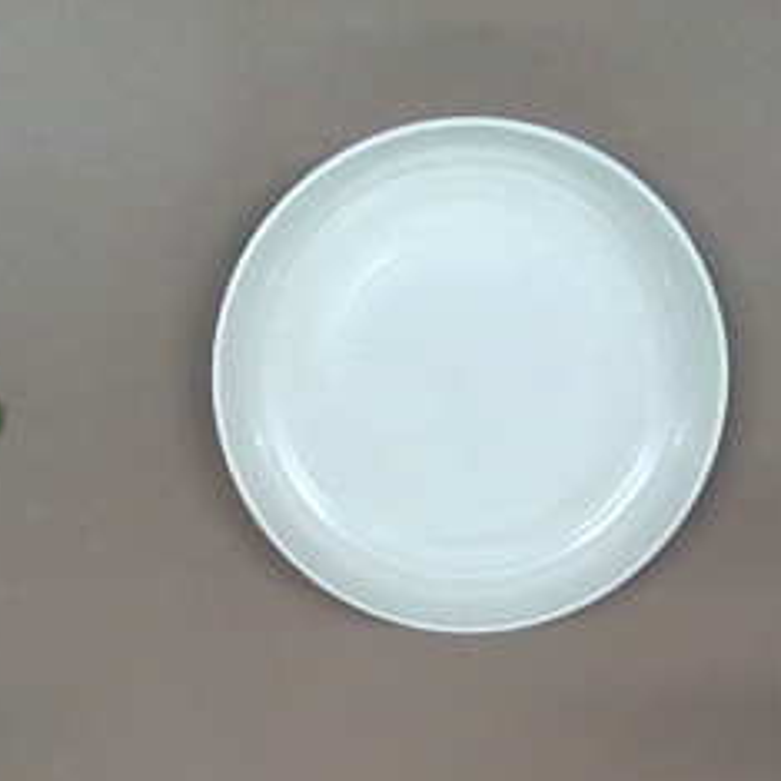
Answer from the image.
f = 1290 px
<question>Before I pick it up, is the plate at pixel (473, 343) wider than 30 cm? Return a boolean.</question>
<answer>false</answer>
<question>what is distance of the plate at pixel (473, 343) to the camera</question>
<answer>511 mm</answer>
